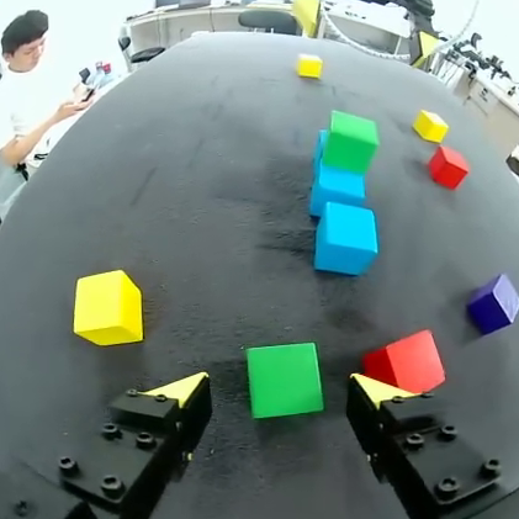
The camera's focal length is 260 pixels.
The loose green cube less wide than 50 millimeters?
Answer: Yes.
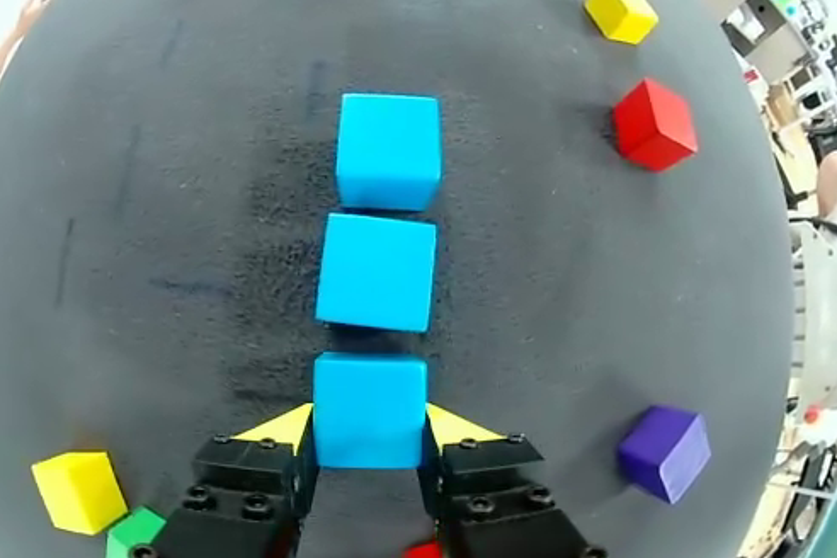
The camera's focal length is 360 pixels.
The end blue cube less wide than 40 millimeters?
Answer: Yes.
